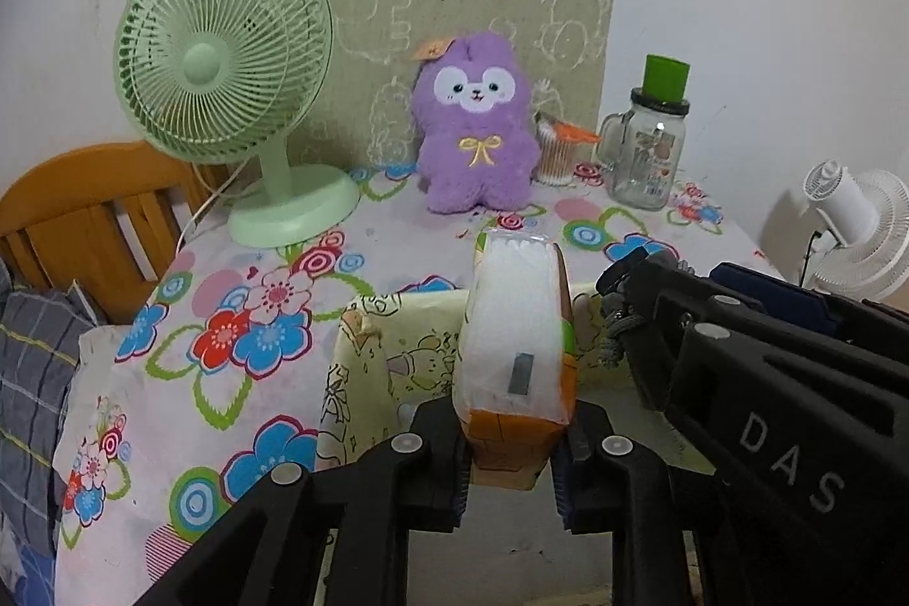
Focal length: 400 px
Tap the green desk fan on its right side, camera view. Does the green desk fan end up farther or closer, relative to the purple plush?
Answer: farther
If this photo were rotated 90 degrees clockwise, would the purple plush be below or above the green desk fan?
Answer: below
